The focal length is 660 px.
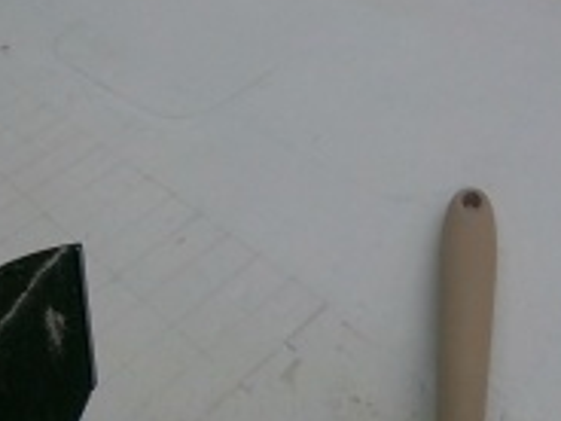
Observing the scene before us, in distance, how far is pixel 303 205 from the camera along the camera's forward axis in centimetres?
29.4

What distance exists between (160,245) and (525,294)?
0.150 meters

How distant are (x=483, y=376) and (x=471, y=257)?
0.053m

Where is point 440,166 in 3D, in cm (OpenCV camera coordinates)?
(7.2, -1.9, 30.2)

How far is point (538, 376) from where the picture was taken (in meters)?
0.222

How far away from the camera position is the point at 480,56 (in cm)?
35.9

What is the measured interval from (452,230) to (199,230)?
4.20 inches

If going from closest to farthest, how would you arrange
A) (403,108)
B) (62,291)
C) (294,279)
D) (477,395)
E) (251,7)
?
(62,291), (477,395), (294,279), (403,108), (251,7)

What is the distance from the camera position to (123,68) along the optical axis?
0.392m

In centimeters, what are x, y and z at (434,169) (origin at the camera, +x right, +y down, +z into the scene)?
(6.9, -1.8, 30.0)

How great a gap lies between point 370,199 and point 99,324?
126 millimetres

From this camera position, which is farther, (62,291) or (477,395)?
(477,395)

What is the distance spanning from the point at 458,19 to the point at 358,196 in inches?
6.12

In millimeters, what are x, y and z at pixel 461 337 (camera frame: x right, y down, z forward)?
(61, 43, 221)

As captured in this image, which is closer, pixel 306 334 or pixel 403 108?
pixel 306 334

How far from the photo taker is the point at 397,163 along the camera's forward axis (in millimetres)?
306

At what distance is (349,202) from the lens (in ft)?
0.956

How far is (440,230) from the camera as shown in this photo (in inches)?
10.77

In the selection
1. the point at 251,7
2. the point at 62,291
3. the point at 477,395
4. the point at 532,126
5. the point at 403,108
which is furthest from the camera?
the point at 251,7

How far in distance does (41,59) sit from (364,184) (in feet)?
0.756

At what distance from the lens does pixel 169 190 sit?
31.0 cm

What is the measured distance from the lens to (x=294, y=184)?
30.4cm
